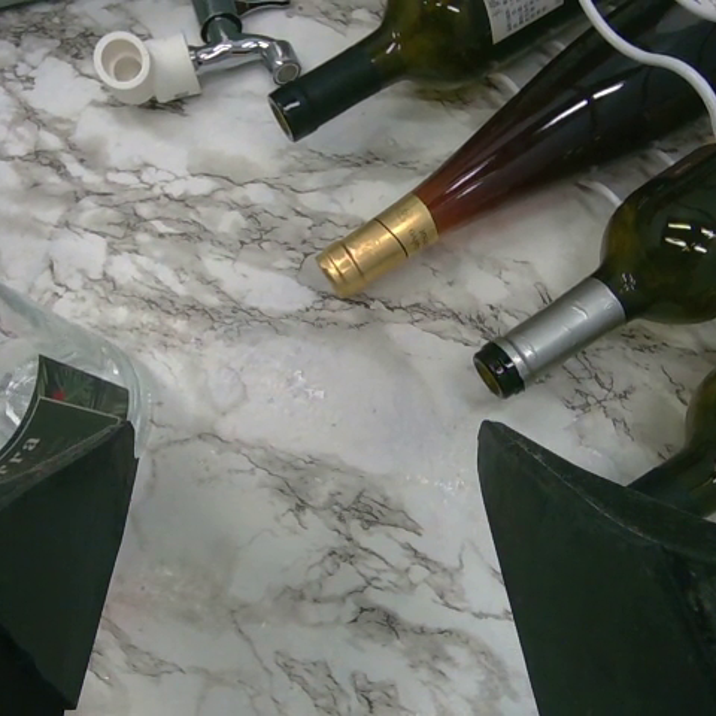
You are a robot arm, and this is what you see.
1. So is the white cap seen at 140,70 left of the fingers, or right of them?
left
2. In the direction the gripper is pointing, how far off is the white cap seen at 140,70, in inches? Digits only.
11.1
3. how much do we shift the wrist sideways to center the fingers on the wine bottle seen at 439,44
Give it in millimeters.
68 to the right
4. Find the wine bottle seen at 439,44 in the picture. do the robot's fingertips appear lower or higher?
lower
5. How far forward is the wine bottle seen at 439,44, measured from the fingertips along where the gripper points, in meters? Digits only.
0.251
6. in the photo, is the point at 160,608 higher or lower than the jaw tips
lower
